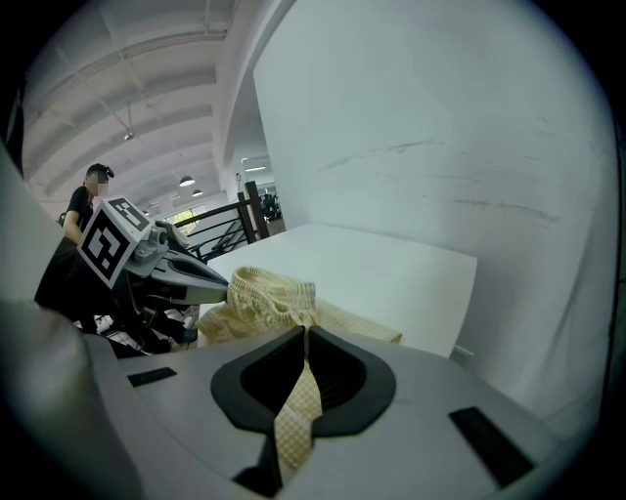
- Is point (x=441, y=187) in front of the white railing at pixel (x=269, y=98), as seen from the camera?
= Not found.
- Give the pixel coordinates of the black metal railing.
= (x=252, y=210)
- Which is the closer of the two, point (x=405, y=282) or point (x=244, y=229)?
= point (x=405, y=282)
